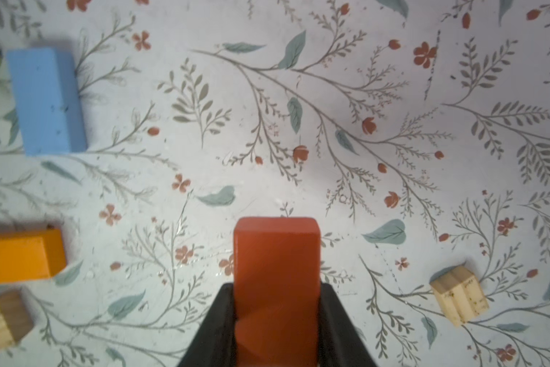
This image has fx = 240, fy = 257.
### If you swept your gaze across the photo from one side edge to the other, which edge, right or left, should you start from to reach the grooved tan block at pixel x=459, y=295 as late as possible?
Left

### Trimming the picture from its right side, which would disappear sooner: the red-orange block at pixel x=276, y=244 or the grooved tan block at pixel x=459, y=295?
The grooved tan block

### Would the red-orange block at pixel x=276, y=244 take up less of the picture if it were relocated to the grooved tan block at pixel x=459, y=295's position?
Yes

